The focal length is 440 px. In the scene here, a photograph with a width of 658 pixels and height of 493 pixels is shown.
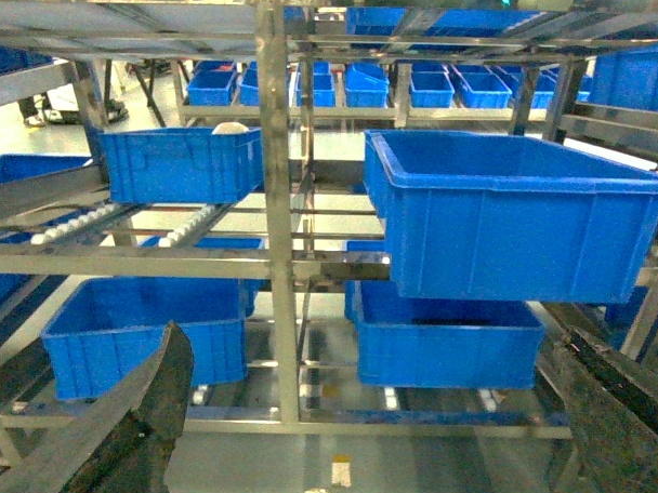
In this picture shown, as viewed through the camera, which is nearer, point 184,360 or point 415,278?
point 184,360

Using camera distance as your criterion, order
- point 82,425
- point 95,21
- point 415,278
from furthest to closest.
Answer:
point 95,21
point 415,278
point 82,425

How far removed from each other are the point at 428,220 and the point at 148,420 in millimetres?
495

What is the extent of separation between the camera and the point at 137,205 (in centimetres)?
112.7

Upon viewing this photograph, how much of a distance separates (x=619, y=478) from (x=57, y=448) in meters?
0.096

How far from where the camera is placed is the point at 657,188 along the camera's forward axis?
52.0 cm

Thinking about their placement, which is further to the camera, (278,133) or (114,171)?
(114,171)

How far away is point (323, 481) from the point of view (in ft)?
3.660

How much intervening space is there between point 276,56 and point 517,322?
2.934 ft

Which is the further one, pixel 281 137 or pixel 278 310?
pixel 278 310

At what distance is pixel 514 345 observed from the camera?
1.001 m

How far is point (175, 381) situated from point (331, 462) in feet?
3.971

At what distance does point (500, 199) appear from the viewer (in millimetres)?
535

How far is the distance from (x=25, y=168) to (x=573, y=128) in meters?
1.763

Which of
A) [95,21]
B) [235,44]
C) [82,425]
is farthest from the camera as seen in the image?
[235,44]

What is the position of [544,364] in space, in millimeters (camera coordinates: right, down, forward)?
(588, 324, 1171)

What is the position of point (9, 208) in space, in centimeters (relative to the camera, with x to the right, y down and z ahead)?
(-75.6, -9.1, 104.4)

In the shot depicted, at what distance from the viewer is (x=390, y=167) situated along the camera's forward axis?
23.06 inches

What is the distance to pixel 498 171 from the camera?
0.979m

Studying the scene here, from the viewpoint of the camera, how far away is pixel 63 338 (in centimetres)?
92.8

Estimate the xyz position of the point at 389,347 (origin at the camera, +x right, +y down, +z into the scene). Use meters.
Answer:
(0.138, 0.234, 1.004)

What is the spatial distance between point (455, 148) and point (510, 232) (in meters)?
0.462

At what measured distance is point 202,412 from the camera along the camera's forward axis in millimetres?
981
